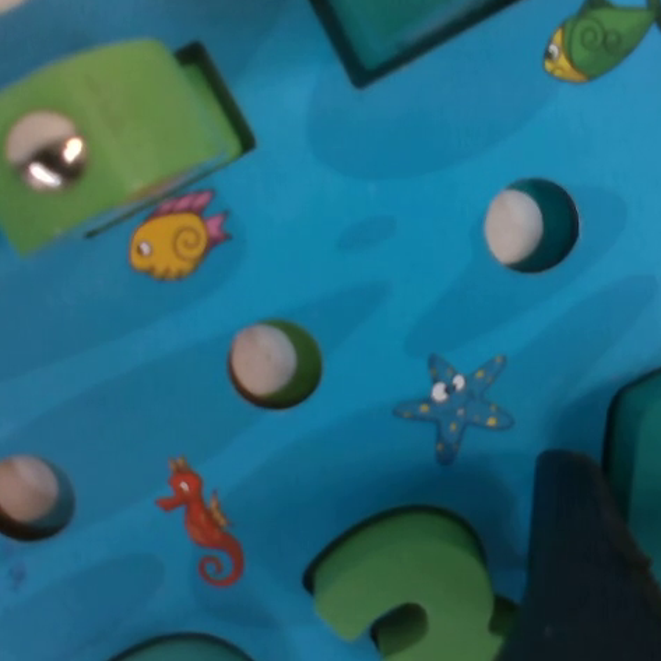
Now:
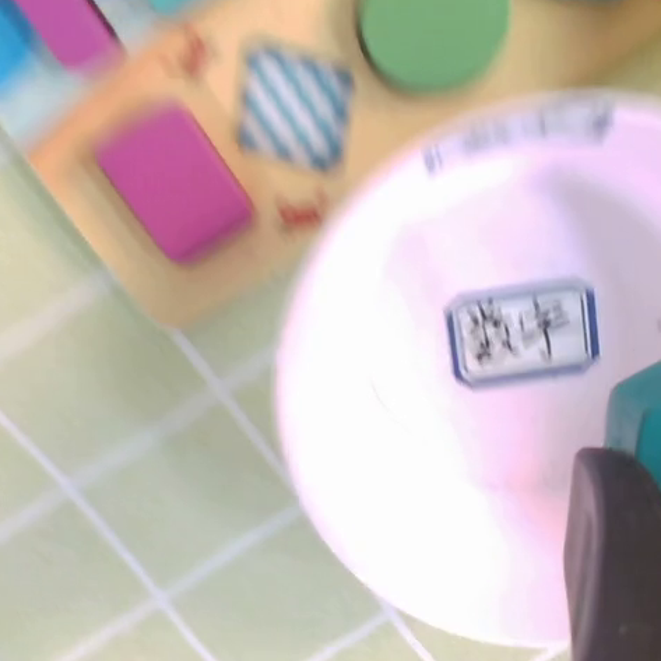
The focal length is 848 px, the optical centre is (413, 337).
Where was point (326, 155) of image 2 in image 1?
out of view
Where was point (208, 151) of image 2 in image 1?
out of view
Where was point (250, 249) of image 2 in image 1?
out of view
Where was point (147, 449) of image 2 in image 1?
out of view
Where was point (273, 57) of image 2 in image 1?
out of view
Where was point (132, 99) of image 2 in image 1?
out of view
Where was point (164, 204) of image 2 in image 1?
out of view
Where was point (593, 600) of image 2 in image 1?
on the gripper
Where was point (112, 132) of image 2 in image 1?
out of view
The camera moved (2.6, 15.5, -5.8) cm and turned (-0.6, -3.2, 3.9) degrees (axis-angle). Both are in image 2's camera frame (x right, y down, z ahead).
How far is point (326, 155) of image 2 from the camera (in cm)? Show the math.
Match in image 1: out of view, so can't triangulate
Estimated depth ≈ 20.4 cm
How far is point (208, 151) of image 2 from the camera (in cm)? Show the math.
Match in image 1: out of view, so can't triangulate
Estimated depth ≈ 19.6 cm
